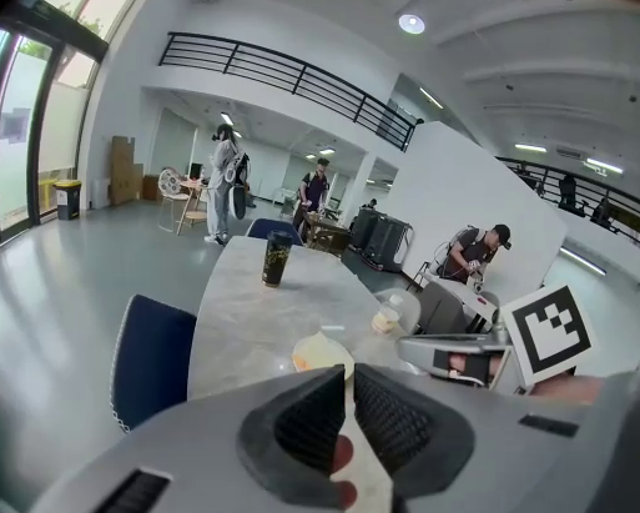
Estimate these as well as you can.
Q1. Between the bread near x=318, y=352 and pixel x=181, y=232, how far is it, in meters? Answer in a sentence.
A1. Pixel x=181, y=232 and the bread near x=318, y=352 sit about 2.877 meters from each other.

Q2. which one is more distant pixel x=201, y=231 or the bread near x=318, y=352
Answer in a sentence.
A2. When pixel x=201, y=231 and the bread near x=318, y=352 are compared by camera distance, the farther is pixel x=201, y=231.

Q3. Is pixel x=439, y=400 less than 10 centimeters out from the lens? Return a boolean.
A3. true

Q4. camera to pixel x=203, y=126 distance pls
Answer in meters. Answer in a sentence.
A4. The distance from the camera to pixel x=203, y=126 is 4.346 meters.

